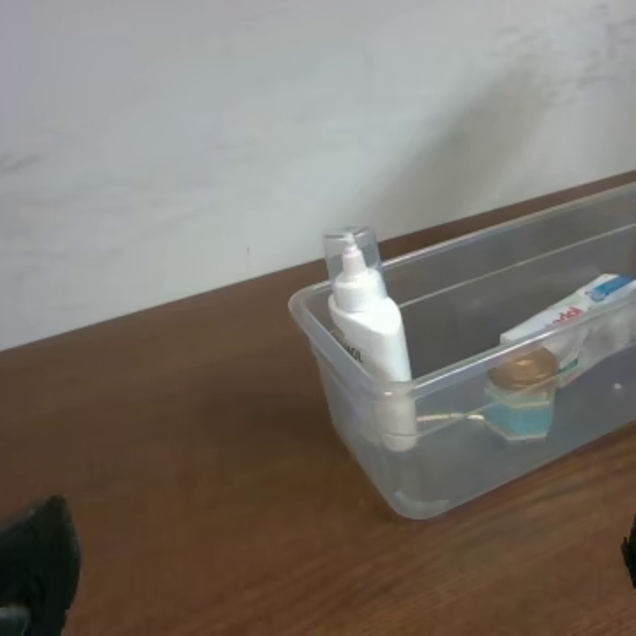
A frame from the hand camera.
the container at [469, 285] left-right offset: Right 0.08 m
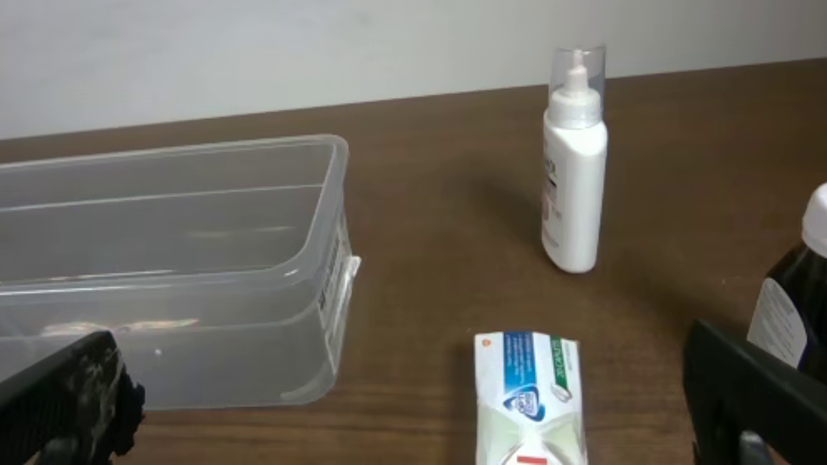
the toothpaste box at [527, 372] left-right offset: Right 0.07 m
